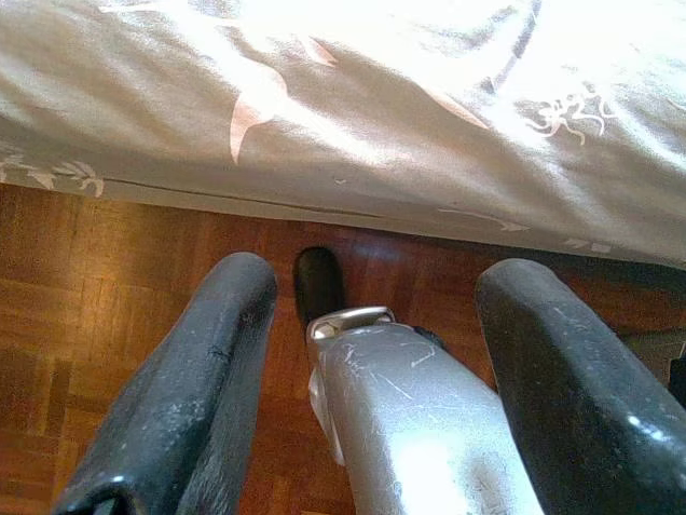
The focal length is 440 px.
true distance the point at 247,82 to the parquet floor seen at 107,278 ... 56.3 centimetres
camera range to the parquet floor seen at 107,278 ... 66.6 centimetres
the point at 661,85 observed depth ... 21.5 centimetres
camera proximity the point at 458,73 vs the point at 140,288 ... the point at 458,73
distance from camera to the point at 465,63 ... 21.3 centimetres
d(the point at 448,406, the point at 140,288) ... 60.9 centimetres
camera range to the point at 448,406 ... 17.1 centimetres
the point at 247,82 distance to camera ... 21.4 centimetres
